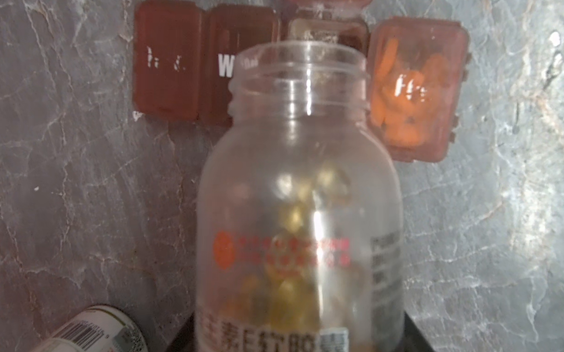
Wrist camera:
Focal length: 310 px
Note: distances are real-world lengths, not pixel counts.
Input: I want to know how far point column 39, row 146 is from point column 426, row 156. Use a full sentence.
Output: The Euclidean distance from point column 39, row 146 to point column 426, row 156 measures 7.5 inches.
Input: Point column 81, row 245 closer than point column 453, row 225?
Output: No.
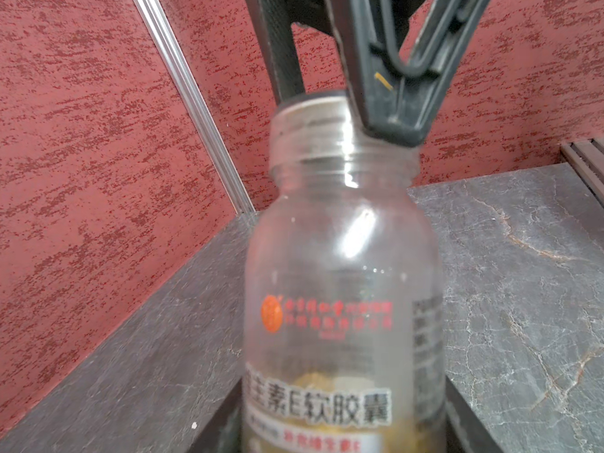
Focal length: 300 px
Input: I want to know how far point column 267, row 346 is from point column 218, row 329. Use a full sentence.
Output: The Euclidean distance from point column 267, row 346 to point column 218, row 329 measures 16.0 inches.
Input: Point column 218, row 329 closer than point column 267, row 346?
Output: No.
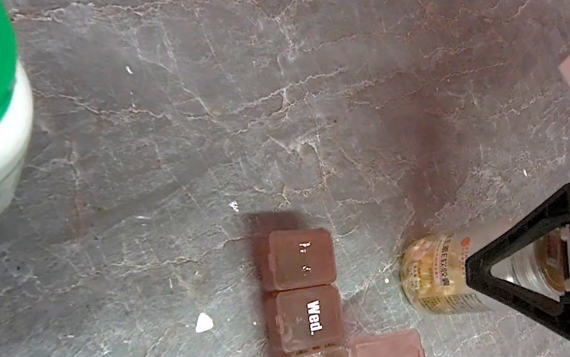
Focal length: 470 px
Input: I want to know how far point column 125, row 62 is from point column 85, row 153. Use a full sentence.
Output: The Euclidean distance from point column 125, row 62 to point column 85, row 153 measures 1.9 inches.
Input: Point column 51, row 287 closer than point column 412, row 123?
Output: Yes.
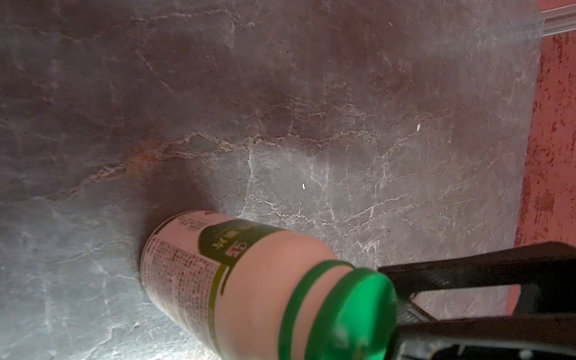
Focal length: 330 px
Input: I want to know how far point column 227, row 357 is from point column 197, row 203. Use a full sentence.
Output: The Euclidean distance from point column 227, row 357 to point column 197, row 203 measures 3.3 inches.
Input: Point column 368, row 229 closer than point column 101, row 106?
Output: No.
